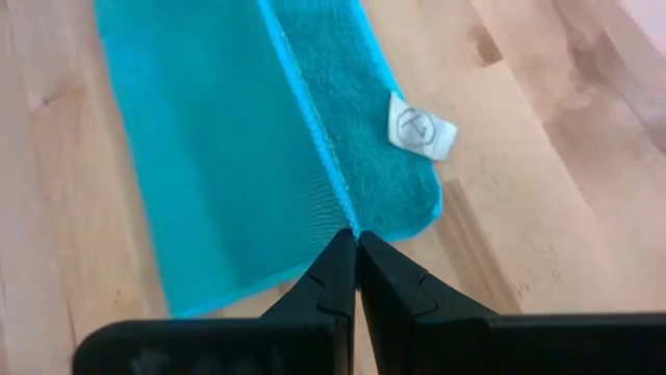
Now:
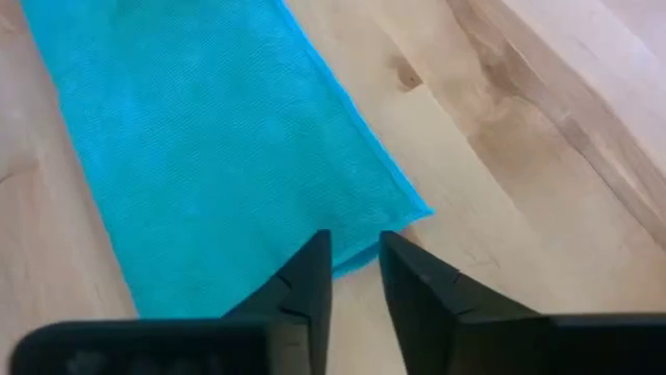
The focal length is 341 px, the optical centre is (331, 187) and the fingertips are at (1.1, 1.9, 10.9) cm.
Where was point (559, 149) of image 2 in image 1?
[640, 147]
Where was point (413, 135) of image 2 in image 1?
[485, 112]
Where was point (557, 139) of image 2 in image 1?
[640, 135]
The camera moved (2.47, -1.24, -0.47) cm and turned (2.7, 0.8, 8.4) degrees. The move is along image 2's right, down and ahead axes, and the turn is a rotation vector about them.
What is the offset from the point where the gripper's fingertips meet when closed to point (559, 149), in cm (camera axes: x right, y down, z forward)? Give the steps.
Same point in image 1: (640, 147)
Lens distortion: small
With the camera's turn undone = (640, 147) rotated by (-2.7, -0.8, -8.4) degrees = (621, 120)
Shift in x = 621 − 559 = 62 px
Pixels from centre = 621 − 331 = 290 px
Depth = (focal length × move right − pixels from centre × move ahead) / shift = (341 × 2.47 − 290 × (-0.47)) / 62 = (842.27 − (-136.3)) / 62 = 978.57 / 62 = 15.8 cm
Right of the camera = (x − centre x) × depth / focal length = (559 − 331) × 15.8 / 341 = 10.6 cm
Down from the camera = (y − centre y) × depth / focal length = (149 − 187) × 15.8 / 341 = -1.8 cm
From the fingertips = (right, down, depth) − fingertips = (10.6, -1.8, 15.8) − (1.1, 1.9, 10.9) = (9.5, -3.7, 4.9) cm
Between the fingers? no
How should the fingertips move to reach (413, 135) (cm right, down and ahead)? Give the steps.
Same point in image 1: (485, 112)
Lens distortion: small
With the camera's turn undone = (485, 112) rotated by (-2.7, -0.8, -8.4) degrees = (467, 108)
Shift in x = 467 − 413 = 54 px
Pixels from centre = 467 − 331 = 136 px
Depth = (focal length × move right − pixels from centre × move ahead) / shift = (341 × 2.47 − 136 × (-0.47)) / 54 = (842.27 − (-63.92)) / 54 = 906.19 / 54 = 16.8 cm
Right of the camera = (x − centre x) × depth / focal length = (413 − 331) × 16.8 / 341 = 4.0 cm
Down from the camera = (y − centre y) × depth / focal length = (135 − 187) × 16.8 / 341 = -2.6 cm
From the fingertips = (right, down, depth) − fingertips = (4.0, -2.6, 16.8) − (1.1, 1.9, 10.9) = (2.9, -4.5, 5.9) cm
Between the fingers? no
